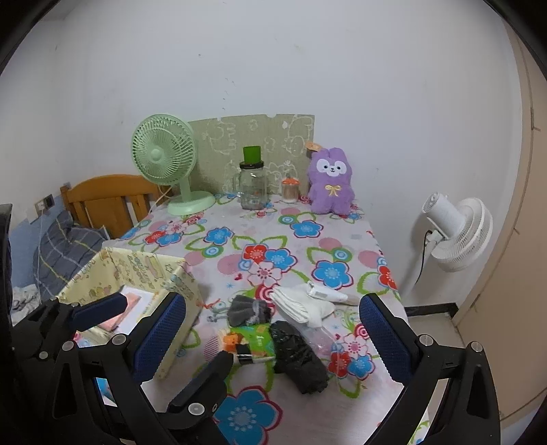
- Would the green fan be in the half of this photo touching the neighbouring image if the neighbour went on the right?
- No
- Told to pick the object farther right in the photo, which should the robot choose: the green fan or the purple plush rabbit?
- The purple plush rabbit
- Suppose a life-size photo of the purple plush rabbit is scaled to the real-world size of the grey sock seen at x=248, y=310. Does it get enlarged?
- No
- If two balls were rolled at equal speed straight from the camera, one to the green lid and one to the green packet seen at x=256, y=337, which object would be hit later, the green lid or the green packet seen at x=256, y=337?
- The green lid
- If the photo were mistakenly rotated 180 degrees and then flipped left-to-right, which side of centre would the yellow fabric box seen at x=150, y=274 be on, right or left?
- Left
- Would a negative result for the width of the grey sock seen at x=248, y=310 minus the width of the purple plush rabbit indicate a calculation mistake?
- No
